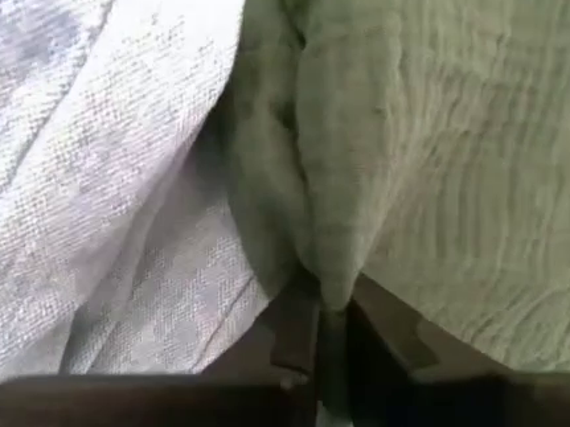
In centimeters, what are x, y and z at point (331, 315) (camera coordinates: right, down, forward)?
(1.0, 2.1, 8.8)

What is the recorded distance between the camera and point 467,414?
4.4cm

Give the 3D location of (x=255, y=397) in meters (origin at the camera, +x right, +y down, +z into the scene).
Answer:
(-0.002, 0.015, 0.034)

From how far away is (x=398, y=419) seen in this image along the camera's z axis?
0.063m

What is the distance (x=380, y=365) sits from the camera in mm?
70

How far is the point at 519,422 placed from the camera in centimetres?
3.7

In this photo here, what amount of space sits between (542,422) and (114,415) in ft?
0.115

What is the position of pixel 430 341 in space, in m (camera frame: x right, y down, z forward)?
(0.023, 0.020, 0.066)

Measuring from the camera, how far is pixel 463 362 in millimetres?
60

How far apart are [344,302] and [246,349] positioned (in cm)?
3.0

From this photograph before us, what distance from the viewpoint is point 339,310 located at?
0.090m

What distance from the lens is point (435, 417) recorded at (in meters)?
0.052

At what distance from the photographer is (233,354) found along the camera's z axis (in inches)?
2.47

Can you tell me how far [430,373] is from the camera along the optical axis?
57mm

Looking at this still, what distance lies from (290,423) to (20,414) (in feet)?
0.071
